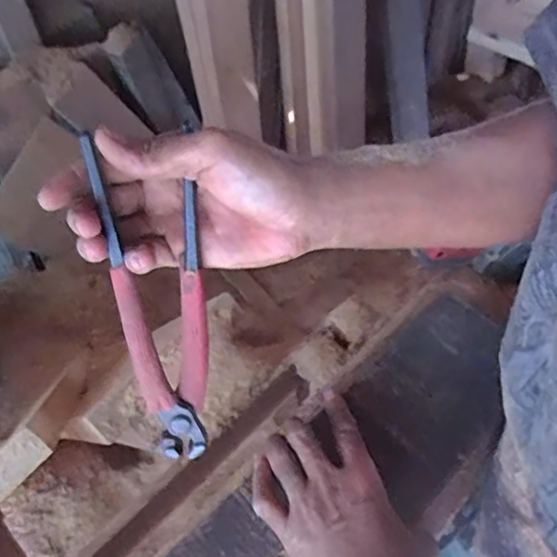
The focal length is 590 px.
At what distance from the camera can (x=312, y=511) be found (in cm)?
39.9

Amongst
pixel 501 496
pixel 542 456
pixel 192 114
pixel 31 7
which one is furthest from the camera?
pixel 192 114

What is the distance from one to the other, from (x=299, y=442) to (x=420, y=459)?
102 mm

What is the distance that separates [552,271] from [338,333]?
32.9 centimetres

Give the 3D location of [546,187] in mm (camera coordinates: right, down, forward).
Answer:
(185, -63, 407)

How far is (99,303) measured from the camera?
3.990 ft

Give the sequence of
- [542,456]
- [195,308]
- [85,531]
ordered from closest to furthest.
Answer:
1. [542,456]
2. [195,308]
3. [85,531]

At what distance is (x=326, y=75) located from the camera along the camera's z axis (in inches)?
46.84

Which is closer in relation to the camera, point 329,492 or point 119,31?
point 329,492

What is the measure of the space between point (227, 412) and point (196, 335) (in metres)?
0.204

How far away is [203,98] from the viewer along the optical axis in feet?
3.880

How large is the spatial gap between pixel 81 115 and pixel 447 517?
3.377ft

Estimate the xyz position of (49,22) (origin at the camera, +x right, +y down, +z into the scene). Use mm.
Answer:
(-465, -521, 1196)

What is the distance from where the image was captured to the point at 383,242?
0.394m

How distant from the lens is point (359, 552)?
1.200 ft

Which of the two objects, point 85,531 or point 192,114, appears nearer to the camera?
point 85,531

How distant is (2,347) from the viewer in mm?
1058

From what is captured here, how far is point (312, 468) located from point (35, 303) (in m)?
0.968

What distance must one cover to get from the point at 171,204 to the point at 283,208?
0.076 meters

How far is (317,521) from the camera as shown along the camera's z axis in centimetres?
39.4

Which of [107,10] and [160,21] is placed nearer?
[160,21]

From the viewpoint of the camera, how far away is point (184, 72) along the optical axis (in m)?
1.316

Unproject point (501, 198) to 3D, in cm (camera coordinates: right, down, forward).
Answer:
(15.4, -5.6, 40.7)
